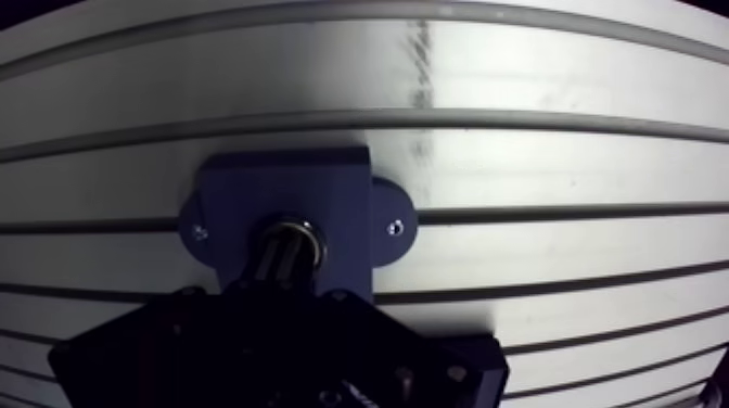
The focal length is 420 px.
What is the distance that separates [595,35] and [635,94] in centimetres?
4.0

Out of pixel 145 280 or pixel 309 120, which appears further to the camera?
pixel 145 280

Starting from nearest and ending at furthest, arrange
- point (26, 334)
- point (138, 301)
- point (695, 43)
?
1. point (695, 43)
2. point (138, 301)
3. point (26, 334)

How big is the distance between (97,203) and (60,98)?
0.063 metres

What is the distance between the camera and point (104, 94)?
173mm

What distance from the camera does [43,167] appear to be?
0.188 m

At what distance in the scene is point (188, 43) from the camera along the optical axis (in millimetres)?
165

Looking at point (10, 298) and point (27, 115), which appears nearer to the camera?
point (27, 115)

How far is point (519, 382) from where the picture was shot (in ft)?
0.869

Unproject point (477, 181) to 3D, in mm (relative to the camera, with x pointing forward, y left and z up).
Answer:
(197, -57, 16)

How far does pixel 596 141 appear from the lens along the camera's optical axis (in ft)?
0.616

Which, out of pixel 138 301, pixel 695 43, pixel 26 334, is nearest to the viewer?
pixel 695 43

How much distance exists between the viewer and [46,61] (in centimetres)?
16.8

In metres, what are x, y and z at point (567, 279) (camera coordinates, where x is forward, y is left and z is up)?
(0.234, -0.129, -0.040)

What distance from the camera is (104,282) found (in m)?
0.222

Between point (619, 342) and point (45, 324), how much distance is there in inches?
17.04

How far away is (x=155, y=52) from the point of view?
0.544 ft

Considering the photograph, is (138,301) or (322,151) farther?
(138,301)

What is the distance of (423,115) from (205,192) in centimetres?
10.4

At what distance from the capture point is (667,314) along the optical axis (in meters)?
0.245

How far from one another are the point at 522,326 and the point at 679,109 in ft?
0.538

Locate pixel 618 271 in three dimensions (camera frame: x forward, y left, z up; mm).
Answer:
(224, -163, -36)

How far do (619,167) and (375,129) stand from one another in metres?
0.135
